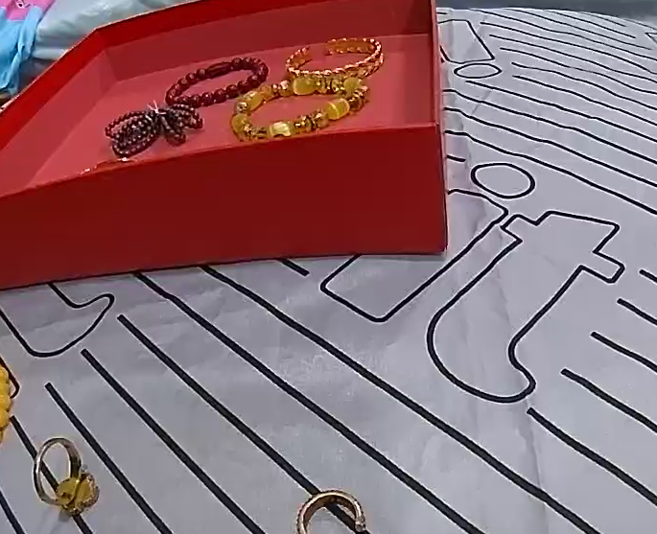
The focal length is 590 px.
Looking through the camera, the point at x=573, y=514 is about 13 centimetres away.
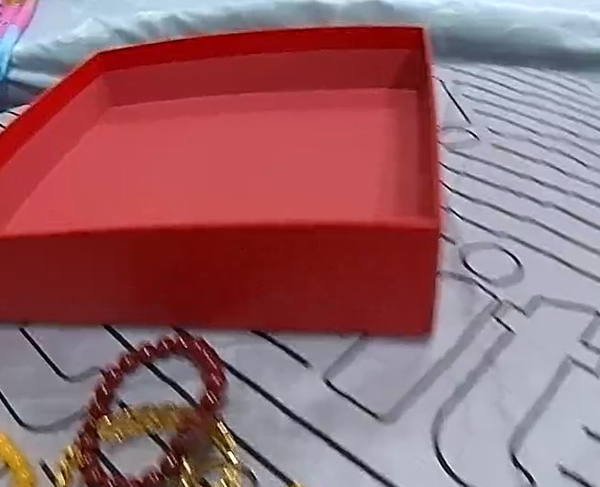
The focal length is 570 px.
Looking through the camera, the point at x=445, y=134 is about 33 centimetres away.
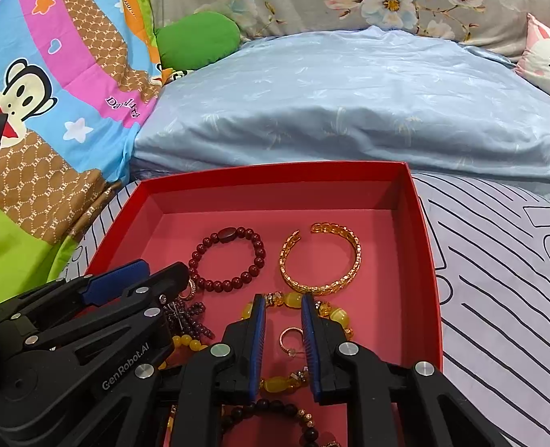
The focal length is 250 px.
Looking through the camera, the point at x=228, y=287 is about 18 centimetres away.
